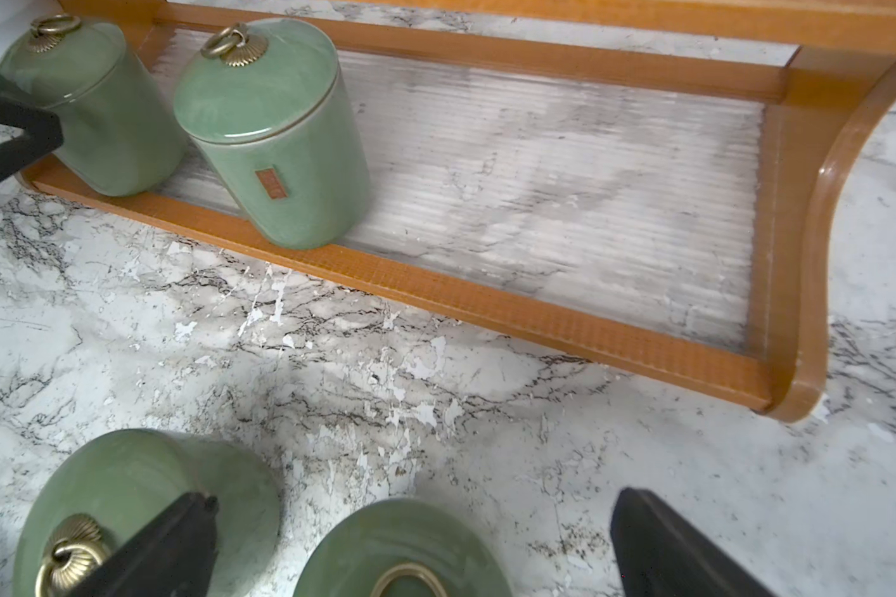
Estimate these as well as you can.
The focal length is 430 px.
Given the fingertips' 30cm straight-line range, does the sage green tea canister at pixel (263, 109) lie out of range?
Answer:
Nope
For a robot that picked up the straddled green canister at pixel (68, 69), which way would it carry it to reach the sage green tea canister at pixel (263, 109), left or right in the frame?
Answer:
Right
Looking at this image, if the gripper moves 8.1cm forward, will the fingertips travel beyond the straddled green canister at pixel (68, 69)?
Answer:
Nope
